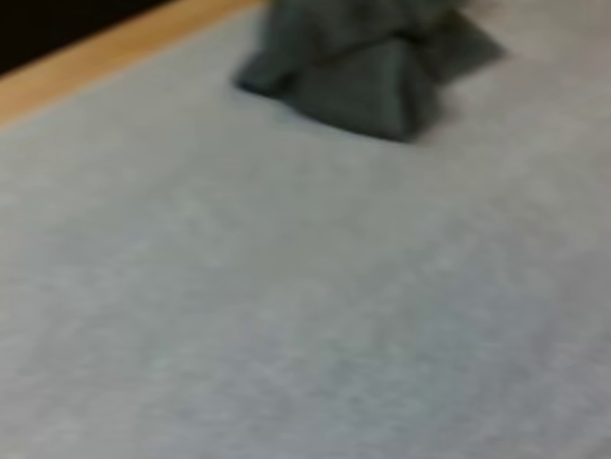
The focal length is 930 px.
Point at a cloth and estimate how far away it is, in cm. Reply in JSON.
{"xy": [364, 43], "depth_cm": 64.7}
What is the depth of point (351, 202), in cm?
57.7
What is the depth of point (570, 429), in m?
0.470
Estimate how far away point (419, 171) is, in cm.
59.5
